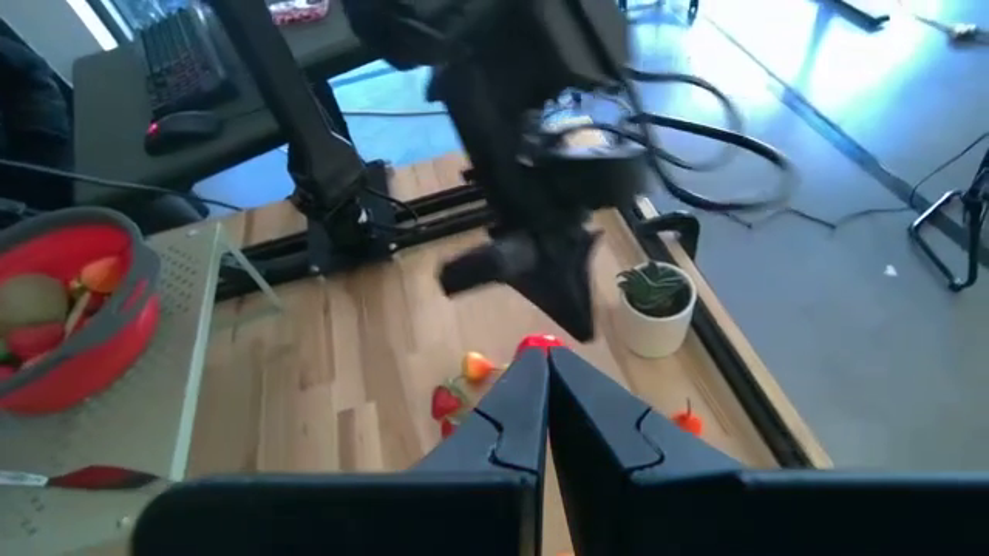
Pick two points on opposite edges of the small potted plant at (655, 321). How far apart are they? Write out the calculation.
Physical span ≈ 10.0 cm
Edge pixels: (654, 357), (658, 263)
Apparent span = √((658 - 654)² + (357 - 263)²) = 94 px
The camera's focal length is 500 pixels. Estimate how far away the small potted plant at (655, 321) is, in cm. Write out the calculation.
Distance = focal length × physical span / apparent span = 500 × 10.0 / 94 = 53.2 cm
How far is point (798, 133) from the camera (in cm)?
205.2
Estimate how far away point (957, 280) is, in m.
1.49
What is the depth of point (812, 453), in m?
0.45
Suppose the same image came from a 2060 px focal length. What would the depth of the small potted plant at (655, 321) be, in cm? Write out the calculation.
Distance = focal length × physical span / apparent span = 2060 × 10.0 / 94 = 219.1 cm
